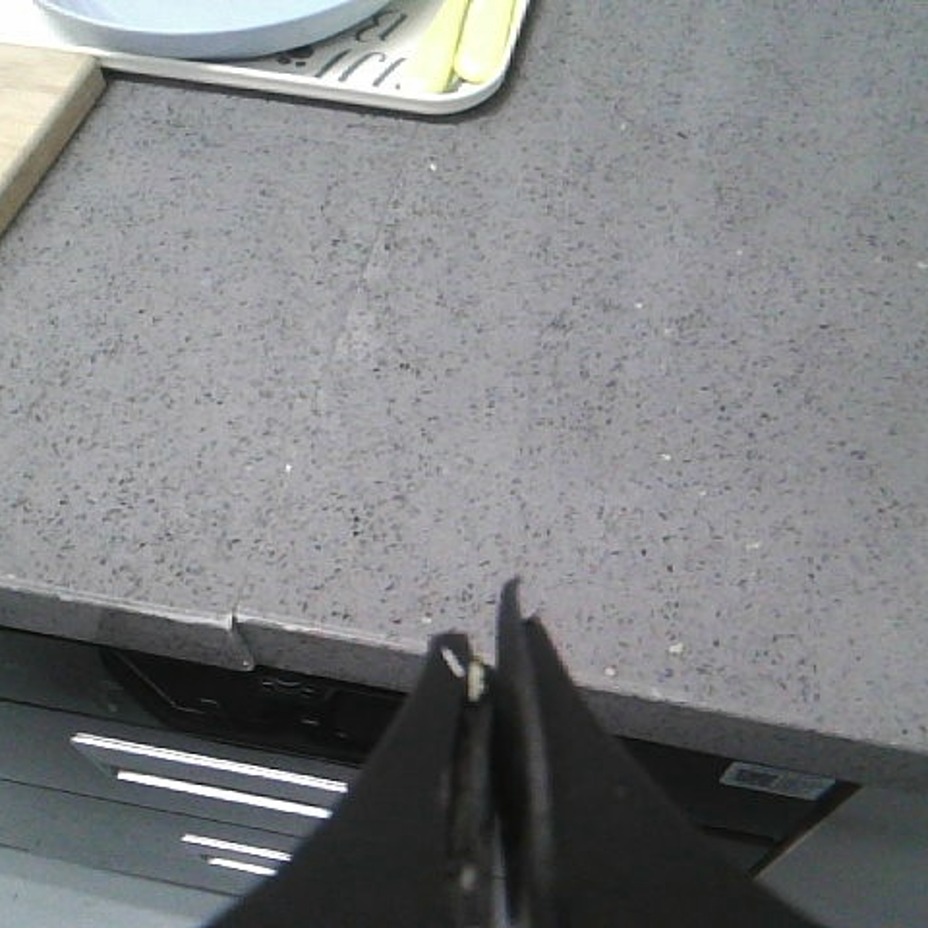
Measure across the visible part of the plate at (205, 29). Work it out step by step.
Physical size: about 13.2 cm
Opposite edges: (64, 29), (343, 29)
Apparent size = 343 - 64 = 279 px
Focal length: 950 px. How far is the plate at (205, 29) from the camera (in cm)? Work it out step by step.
Depth = focal length * physical size / apparent size = 950 * 13.2 / 279 = 44.9 cm
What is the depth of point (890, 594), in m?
0.307
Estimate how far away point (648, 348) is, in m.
0.365
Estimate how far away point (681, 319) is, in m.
0.374
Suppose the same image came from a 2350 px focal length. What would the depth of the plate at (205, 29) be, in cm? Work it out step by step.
Depth = focal length * physical size / apparent size = 2350 * 13.2 / 279 = 111.2 cm
